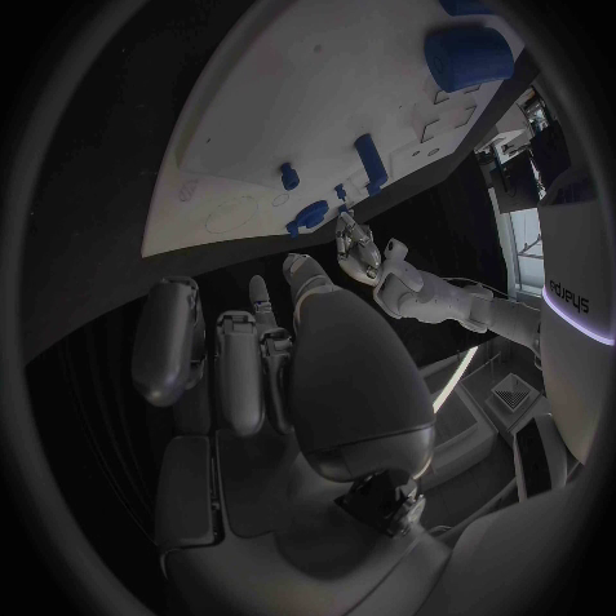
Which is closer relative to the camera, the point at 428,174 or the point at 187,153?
the point at 187,153

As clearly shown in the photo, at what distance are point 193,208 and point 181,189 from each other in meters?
0.028

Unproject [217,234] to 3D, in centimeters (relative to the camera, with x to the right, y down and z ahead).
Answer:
(-11.3, -7.4, 19.1)

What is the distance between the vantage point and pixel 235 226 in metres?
0.199

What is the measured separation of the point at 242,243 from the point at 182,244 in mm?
121

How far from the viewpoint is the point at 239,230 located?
0.217 m

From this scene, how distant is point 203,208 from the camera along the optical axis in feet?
0.426

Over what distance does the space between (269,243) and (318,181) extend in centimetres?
21.4

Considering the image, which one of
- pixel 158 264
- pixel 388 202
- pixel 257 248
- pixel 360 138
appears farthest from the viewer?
pixel 388 202

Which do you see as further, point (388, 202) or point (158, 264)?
point (388, 202)

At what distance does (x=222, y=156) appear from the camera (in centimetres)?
7.8

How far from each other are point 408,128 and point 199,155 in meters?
0.214

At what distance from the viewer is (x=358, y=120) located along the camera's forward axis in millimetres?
96

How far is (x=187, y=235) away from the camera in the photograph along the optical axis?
5.95 inches

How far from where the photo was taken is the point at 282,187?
0.480 feet

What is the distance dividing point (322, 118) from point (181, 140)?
85mm

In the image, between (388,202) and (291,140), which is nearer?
(291,140)

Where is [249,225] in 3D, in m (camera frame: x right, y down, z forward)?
(-0.080, -0.091, 0.220)

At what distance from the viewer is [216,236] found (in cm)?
19.5

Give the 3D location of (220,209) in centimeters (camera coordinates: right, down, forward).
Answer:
(-8.7, -7.8, 14.8)

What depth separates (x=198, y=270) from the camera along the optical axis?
0.266 meters

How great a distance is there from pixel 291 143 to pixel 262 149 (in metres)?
0.020

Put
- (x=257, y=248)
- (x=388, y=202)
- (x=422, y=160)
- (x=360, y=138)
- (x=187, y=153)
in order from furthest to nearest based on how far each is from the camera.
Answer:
(x=388, y=202) > (x=257, y=248) > (x=422, y=160) > (x=360, y=138) > (x=187, y=153)
